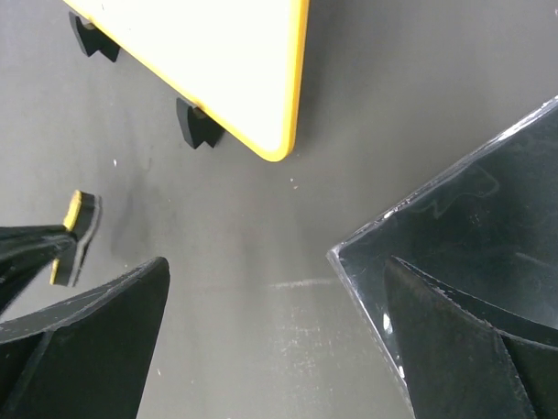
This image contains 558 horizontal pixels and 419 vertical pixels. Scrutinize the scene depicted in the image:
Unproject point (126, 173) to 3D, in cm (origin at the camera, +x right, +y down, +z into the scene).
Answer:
(-12.8, -3.0, 30.4)

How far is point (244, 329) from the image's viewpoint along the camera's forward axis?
234 mm

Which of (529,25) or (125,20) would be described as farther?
(125,20)

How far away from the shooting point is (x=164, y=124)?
27.8 centimetres

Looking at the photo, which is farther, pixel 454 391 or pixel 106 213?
pixel 106 213

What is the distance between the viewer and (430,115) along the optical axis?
171 mm

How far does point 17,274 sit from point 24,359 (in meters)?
0.20

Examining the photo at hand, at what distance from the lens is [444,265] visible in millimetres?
165

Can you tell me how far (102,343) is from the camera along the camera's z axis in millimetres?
95

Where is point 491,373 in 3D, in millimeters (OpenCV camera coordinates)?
(44, 34, 71)

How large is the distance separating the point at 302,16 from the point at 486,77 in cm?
8.9

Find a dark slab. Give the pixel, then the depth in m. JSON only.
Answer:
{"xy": [486, 223], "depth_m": 0.155}

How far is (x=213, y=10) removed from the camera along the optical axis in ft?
0.54

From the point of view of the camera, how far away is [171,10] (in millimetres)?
191

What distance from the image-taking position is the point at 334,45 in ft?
0.65

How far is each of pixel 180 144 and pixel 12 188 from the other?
29.5cm

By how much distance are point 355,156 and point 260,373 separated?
0.15 meters

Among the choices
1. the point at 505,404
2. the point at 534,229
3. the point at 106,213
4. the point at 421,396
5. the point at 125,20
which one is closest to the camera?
the point at 505,404
